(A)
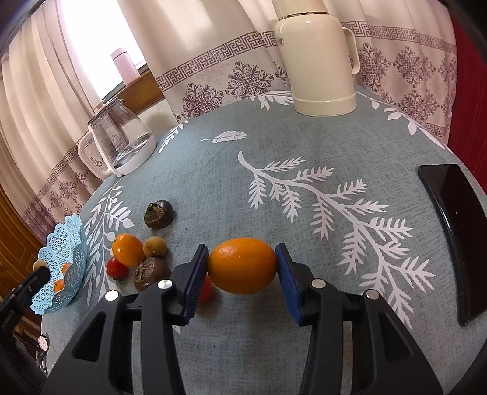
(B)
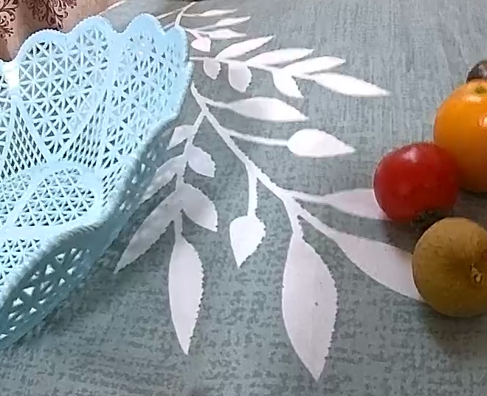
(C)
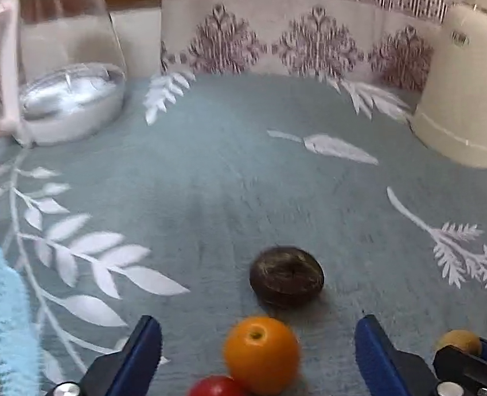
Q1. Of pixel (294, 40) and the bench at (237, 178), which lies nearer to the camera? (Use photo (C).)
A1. Measured from the camera, the closer of pixel (294, 40) and the bench at (237, 178) is the bench at (237, 178).

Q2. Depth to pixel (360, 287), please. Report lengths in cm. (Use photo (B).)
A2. The distance from the camera to pixel (360, 287) comes out to 13cm.

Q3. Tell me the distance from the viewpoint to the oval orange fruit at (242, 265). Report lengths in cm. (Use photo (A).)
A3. The oval orange fruit at (242, 265) sits 10cm from the camera.

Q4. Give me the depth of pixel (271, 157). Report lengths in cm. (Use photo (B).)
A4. The distance from the camera to pixel (271, 157) is 19cm.

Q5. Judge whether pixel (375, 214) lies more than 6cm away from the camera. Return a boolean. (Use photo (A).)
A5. true

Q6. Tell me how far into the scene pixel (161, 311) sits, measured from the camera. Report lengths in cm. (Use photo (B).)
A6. Looking through the camera, pixel (161, 311) is about 15cm away.

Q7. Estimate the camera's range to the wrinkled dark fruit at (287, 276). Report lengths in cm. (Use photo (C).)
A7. The wrinkled dark fruit at (287, 276) is at a depth of 19cm.

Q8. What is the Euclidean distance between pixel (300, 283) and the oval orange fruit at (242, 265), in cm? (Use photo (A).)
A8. Pixel (300, 283) and the oval orange fruit at (242, 265) are 4cm apart.

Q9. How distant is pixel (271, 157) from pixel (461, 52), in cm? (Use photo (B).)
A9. The actual distance between pixel (461, 52) and pixel (271, 157) is close to 13cm.

